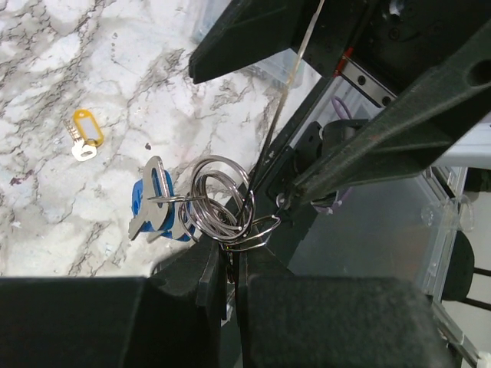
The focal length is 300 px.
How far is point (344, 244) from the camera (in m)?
0.59
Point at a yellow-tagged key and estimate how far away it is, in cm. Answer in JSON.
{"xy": [86, 123], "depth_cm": 36.7}
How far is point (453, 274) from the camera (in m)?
1.17
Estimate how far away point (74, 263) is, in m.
0.34
